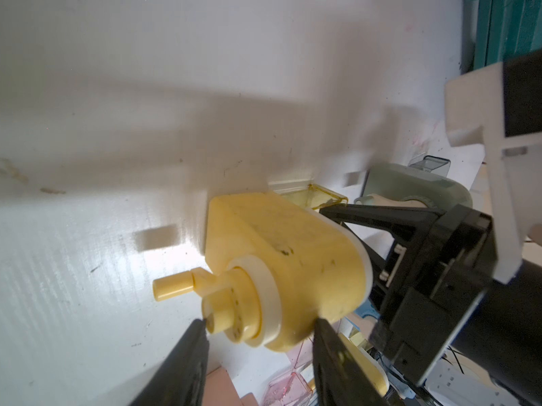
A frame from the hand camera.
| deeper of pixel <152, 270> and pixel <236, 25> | pixel <152, 270> |
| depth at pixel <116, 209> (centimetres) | 10.8 |
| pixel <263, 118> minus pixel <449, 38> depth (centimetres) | -10.9 |
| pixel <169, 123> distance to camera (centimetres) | 10.8 |
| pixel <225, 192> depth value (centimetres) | 14.4 |
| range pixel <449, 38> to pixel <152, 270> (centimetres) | 34.8 |
